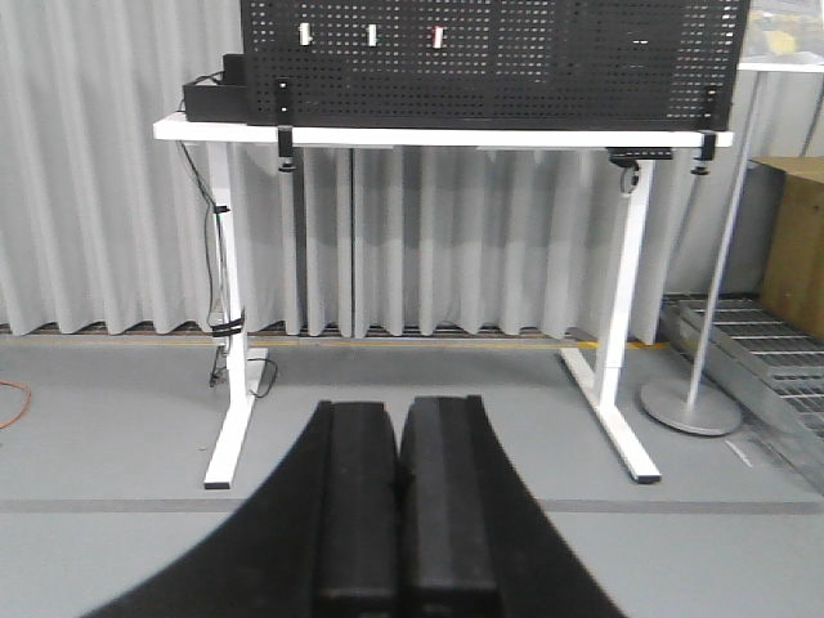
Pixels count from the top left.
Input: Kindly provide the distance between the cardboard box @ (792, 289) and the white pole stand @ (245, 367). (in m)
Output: 1.665 meters.
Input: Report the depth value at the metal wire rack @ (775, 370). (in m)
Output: 1.726 meters.
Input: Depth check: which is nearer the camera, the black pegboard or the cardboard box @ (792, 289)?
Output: The black pegboard.
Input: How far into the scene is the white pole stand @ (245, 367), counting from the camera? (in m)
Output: 1.759 meters.
